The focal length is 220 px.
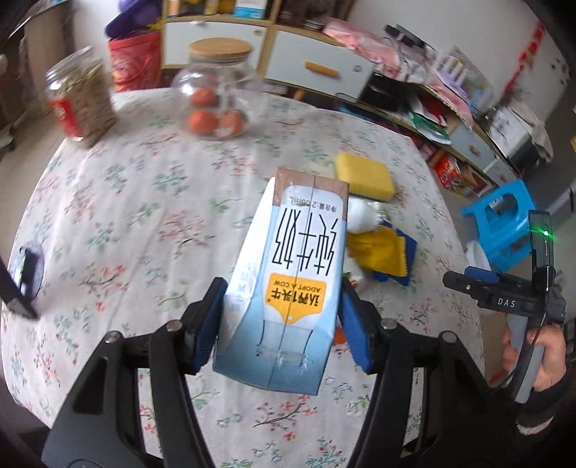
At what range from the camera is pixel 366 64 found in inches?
23.10

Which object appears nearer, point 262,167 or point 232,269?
point 232,269

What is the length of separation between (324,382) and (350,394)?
0.036 m

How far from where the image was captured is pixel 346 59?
0.585 m

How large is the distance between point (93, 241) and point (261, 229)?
20.8 cm

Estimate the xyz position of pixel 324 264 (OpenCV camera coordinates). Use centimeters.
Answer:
(2.1, 1.8, 10.1)

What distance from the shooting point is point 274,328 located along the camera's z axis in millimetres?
89

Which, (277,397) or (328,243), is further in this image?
(277,397)

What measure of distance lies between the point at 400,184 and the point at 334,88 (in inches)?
21.95

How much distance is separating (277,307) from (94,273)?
0.660 ft

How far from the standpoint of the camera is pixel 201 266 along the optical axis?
20.1cm

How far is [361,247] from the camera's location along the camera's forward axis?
0.755ft

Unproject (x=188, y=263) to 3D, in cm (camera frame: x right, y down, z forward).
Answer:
(-8.8, 3.6, 19.9)

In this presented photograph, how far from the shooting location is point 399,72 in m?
0.592

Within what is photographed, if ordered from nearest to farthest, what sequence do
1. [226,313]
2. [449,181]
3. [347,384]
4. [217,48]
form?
[226,313] < [347,384] < [217,48] < [449,181]

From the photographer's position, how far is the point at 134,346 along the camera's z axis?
6.2 cm

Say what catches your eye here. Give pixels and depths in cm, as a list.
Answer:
- milk carton (291, 284): 9.7 cm

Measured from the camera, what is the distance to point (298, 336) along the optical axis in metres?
0.088
